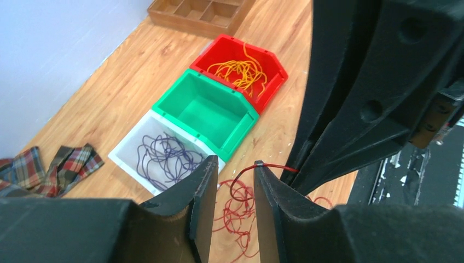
how far left or right do the fingers have to go to be in line with the green plastic bin at (x=210, y=110)
Tell me briefly.

Just about 64 millimetres left.

From the fingertips, how far forward (along the gripper axis) is the green plastic bin at (x=210, y=110)? Tell me briefly.

307 millimetres forward.

